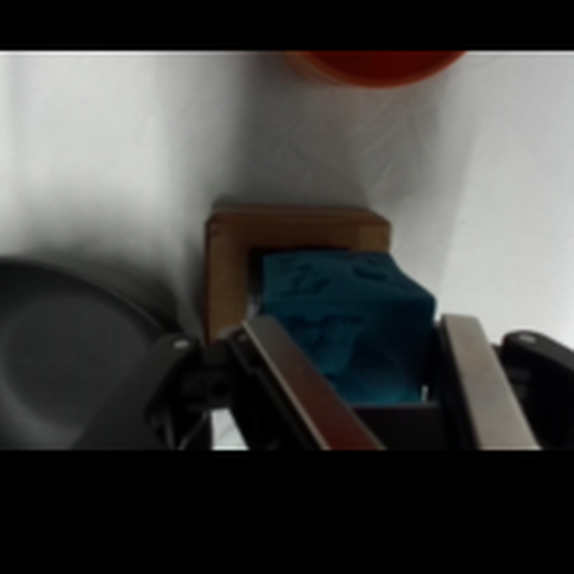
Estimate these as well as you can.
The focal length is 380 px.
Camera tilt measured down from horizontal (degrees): 71
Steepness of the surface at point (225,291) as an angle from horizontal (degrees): 1
